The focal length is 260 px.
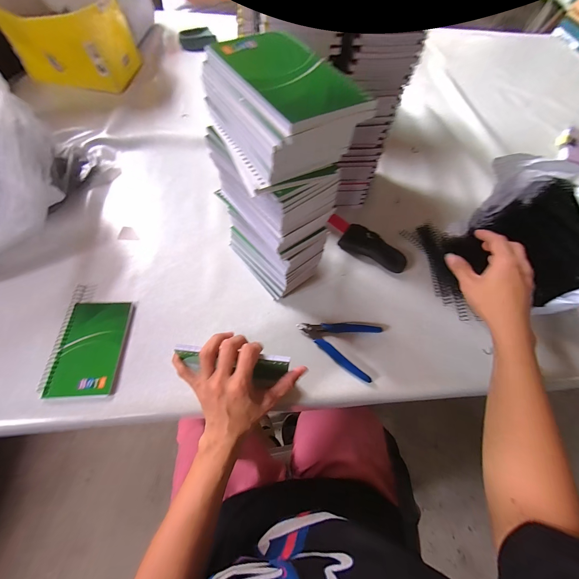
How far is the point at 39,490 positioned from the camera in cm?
88.4

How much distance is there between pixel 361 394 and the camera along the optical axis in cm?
35.2

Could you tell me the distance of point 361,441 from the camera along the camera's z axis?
1.454 ft

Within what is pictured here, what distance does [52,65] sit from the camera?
0.562 meters

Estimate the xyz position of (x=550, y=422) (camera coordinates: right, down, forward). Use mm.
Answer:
(253, 129, 249)

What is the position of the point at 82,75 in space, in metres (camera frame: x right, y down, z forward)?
(-0.470, -0.485, 0.582)

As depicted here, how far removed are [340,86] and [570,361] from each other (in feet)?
1.646

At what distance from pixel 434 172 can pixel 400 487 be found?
0.617 meters

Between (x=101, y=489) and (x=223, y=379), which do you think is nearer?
(x=223, y=379)

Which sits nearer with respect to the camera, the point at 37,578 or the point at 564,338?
the point at 564,338

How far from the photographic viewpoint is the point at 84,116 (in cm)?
62.5

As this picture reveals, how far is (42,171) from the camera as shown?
40.3 cm

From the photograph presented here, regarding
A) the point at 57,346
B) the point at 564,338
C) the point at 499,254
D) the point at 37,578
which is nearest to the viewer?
the point at 499,254

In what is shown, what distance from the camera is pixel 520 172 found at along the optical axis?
1.314ft

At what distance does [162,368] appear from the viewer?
0.351 m

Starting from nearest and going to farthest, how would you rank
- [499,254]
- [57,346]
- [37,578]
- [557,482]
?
[557,482], [499,254], [57,346], [37,578]

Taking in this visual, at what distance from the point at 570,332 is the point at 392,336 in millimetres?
276

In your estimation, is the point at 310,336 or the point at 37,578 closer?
the point at 310,336

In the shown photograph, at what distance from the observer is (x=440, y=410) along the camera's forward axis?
39.66 inches

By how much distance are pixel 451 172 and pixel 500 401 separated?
0.503 metres

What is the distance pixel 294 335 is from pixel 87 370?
27.8 centimetres

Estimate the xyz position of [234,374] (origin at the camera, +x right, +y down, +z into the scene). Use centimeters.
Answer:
(-5.8, 9.0, 27.4)

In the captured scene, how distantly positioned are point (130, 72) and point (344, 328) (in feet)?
2.655
